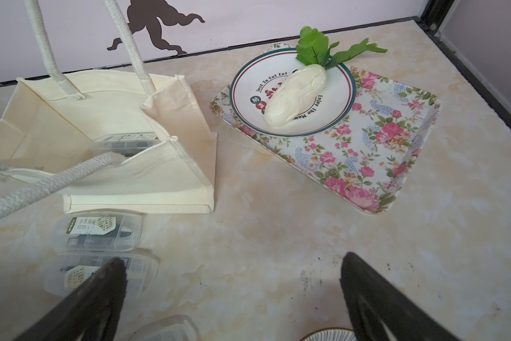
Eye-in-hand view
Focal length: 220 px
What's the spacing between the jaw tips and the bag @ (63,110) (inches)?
13.2 inches
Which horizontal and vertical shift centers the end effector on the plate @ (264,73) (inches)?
right 2.2 inches, then up 0.5 inches
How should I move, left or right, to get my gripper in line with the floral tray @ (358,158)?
right
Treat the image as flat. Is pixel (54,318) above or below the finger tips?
below
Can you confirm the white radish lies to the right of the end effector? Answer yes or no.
yes
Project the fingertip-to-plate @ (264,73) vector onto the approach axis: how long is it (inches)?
14.5 inches
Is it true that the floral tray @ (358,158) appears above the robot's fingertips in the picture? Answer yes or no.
yes
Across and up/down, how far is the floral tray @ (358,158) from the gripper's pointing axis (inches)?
right 6.7 inches, then down 2.6 inches
